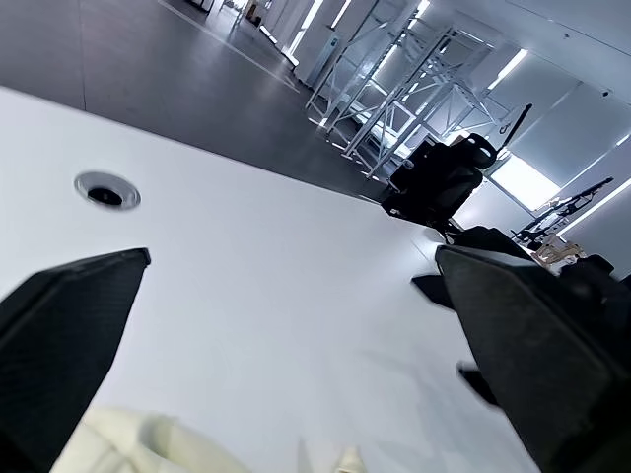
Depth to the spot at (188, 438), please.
The spot at (188, 438) sits about 210 mm away.
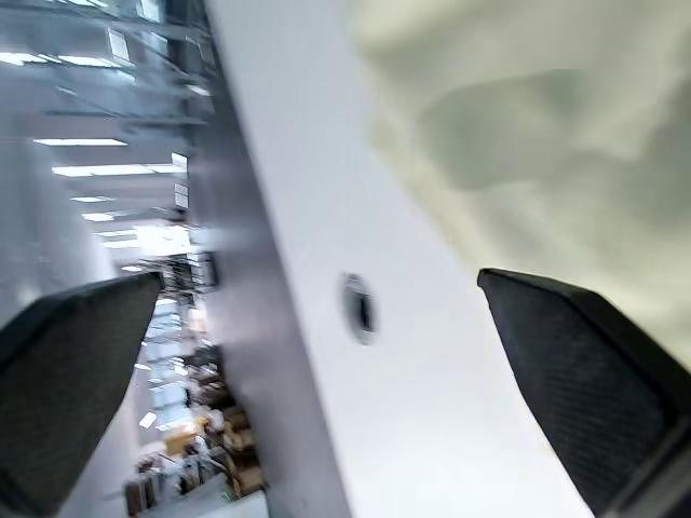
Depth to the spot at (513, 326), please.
The spot at (513, 326) sits about 81 mm away.
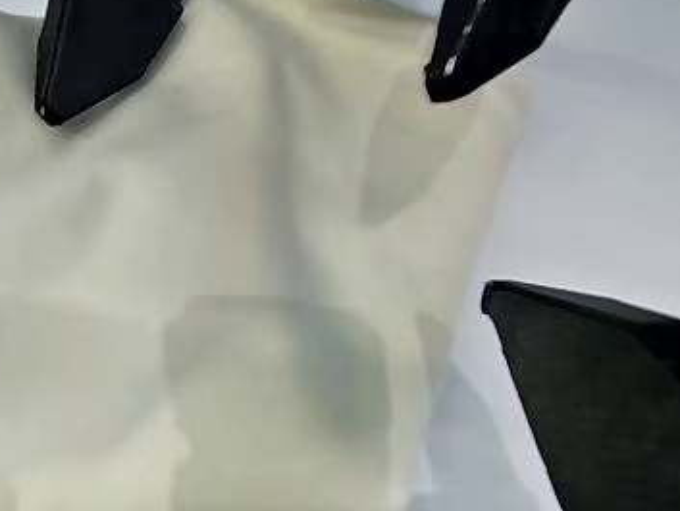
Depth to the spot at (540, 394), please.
The spot at (540, 394) sits about 93 mm away.
